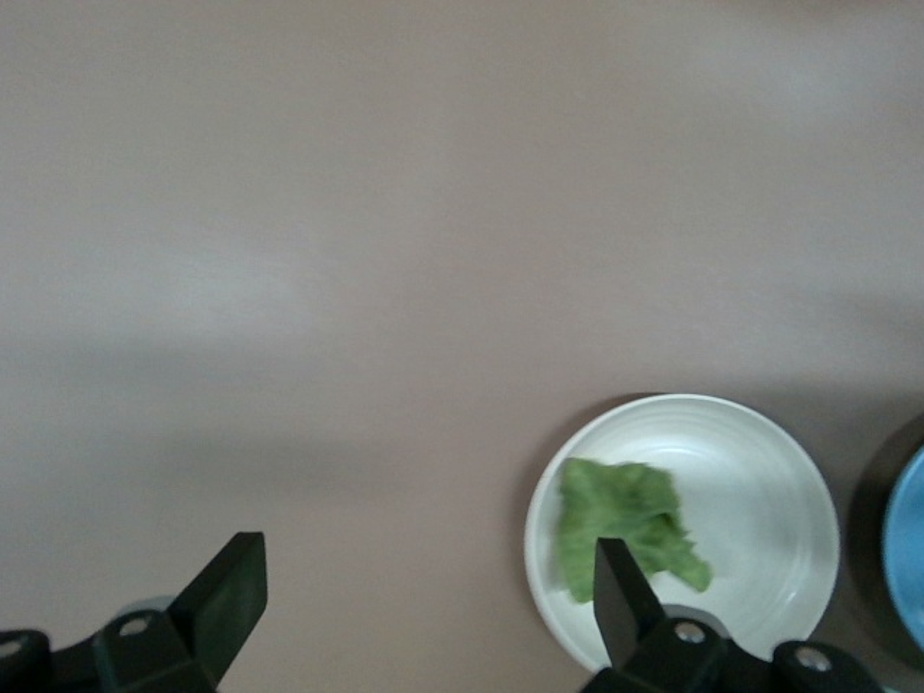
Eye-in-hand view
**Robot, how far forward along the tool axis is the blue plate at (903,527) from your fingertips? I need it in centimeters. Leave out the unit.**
18.3

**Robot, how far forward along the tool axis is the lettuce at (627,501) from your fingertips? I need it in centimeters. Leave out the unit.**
18.8

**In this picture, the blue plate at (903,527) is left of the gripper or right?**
right

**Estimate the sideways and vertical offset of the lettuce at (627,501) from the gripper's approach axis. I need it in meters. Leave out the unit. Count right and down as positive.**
(+0.113, +0.049)

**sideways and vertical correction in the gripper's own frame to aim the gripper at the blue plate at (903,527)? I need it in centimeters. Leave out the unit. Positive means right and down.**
(+28.7, +6.5)

